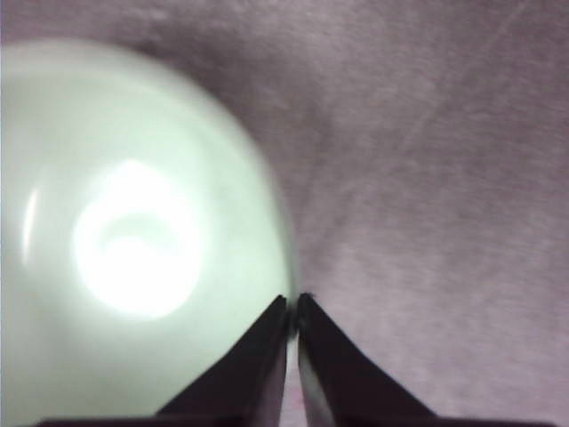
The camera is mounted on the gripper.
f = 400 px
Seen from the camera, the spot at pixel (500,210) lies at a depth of seventeen centimetres.
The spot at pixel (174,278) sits seventeen centimetres from the camera.
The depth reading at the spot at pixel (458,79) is sixteen centimetres.
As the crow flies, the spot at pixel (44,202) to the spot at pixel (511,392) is twenty-one centimetres.
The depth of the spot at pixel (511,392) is seventeen centimetres.
